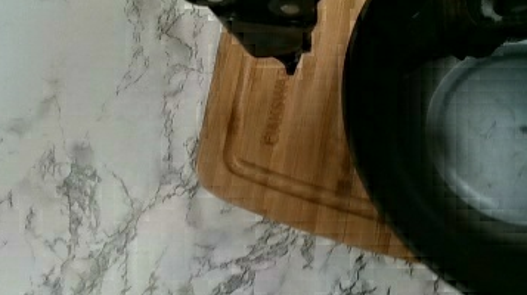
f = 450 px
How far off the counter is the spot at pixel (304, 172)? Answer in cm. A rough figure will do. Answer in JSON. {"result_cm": 2}
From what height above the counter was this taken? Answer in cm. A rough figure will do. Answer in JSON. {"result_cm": 25}
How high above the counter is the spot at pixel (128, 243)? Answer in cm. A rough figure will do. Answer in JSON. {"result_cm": 0}
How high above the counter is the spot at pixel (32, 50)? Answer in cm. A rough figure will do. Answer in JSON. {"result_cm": 0}
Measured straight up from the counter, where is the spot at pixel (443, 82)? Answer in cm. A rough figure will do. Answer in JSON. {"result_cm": 2}
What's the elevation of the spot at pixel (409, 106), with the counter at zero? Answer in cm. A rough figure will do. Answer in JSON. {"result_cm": 2}
